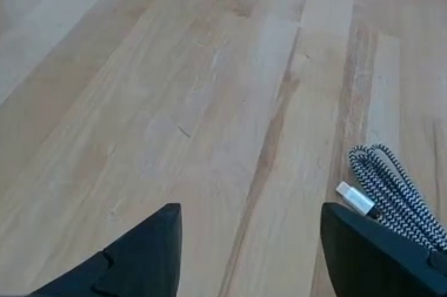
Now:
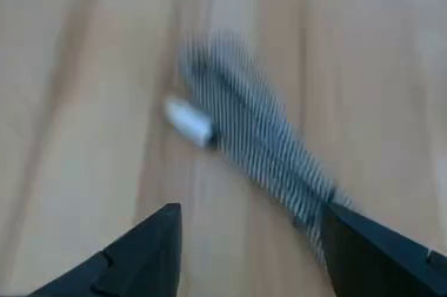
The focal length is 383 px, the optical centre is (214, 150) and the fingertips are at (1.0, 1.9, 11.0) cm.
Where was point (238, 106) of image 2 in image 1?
[390, 190]
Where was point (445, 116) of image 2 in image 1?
out of view
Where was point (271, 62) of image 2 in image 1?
[413, 165]
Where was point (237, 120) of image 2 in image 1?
[391, 201]
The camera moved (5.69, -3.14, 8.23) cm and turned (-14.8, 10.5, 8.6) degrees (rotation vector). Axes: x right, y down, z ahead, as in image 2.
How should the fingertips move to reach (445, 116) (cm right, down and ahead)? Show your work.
In image 1: out of view, so can't triangulate
Estimated depth ~ 21.5 cm
Right of the camera = (x - centre x) * depth / focal length = (445 - 214) * 21.5 / 383 = 13.0 cm
Down from the camera = (y - centre y) * depth / focal length = (116 - 150) * 21.5 / 383 = -1.9 cm
From the fingertips = (right, down, depth) - fingertips = (13.0, -1.9, 21.5) - (1.0, 1.9, 11.0) = (12.0, -3.8, 10.5) cm
Would closing now pinch that exact spot? no
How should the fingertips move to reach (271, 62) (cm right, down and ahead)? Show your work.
In image 1: (413, 165)
Lens distortion: small
Without the rotation = (413, 165) rotated by (14.8, -10.5, -8.6) degrees = (328, 43)
Shift in x = 328 - 271 = 57 px
Pixels from centre = 328 - 214 = 114 px
Depth = (focal length * move right - pixels from centre * move ahead) / shift = (383 * 5.69 - 114 * 8.23) / 57 = (2179.27 - 938.22) / 57 = 1241.05 / 57 = 21.8 cm
Right of the camera = (x - centre x) * depth / focal length = (271 - 214) * 21.8 / 383 = 3.2 cm
Down from the camera = (y - centre y) * depth / focal length = (62 - 150) * 21.8 / 383 = -5.0 cm
From the fingertips = (right, down, depth) - fingertips = (3.2, -5.0, 21.8) - (1.0, 1.9, 11.0) = (2.2, -6.9, 10.8) cm
Would closing now pinch that exact spot? no
